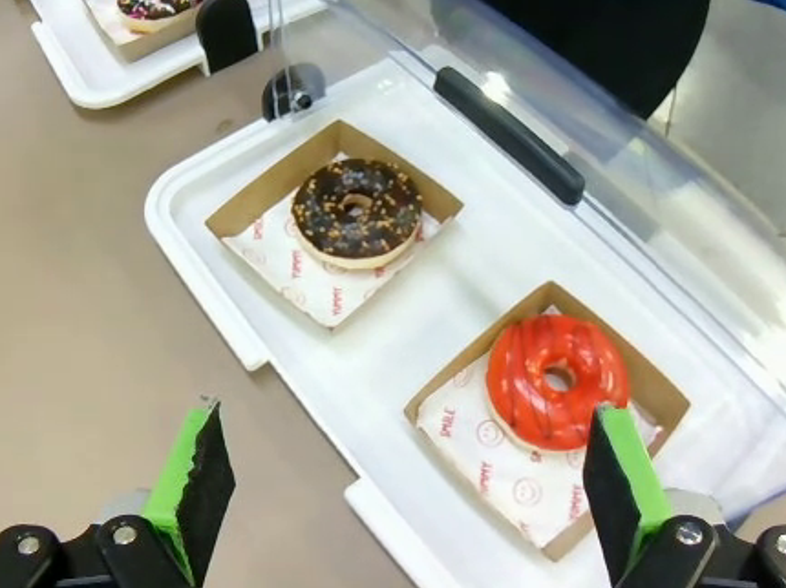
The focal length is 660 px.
If this image were projected onto a thin translucent screen, which side of the red-glazed donut @ (x=562, y=346) would the chocolate donut @ (x=359, y=207) seem to be on, right or left, to someone standing beside the projector? left
If someone said the red-glazed donut @ (x=562, y=346) is to the right of the chocolate donut @ (x=359, y=207) in this photo, would they be right? yes
